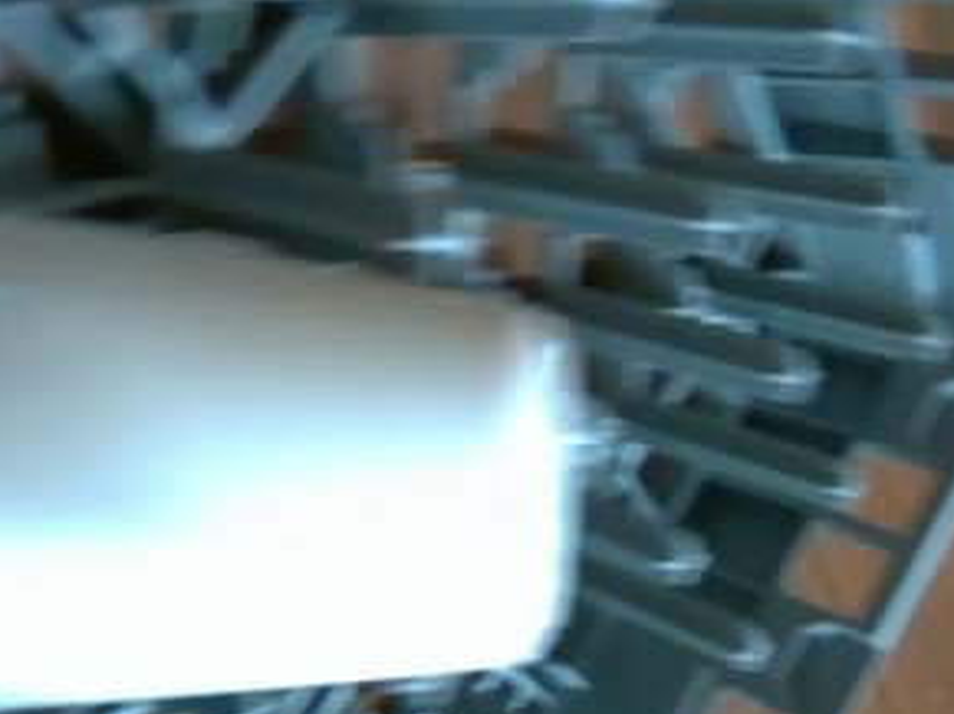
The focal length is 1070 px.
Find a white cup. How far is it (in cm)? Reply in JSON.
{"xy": [222, 445], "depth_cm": 13.0}
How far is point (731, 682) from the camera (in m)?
0.334
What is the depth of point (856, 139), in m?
0.332
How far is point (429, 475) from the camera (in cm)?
13.8
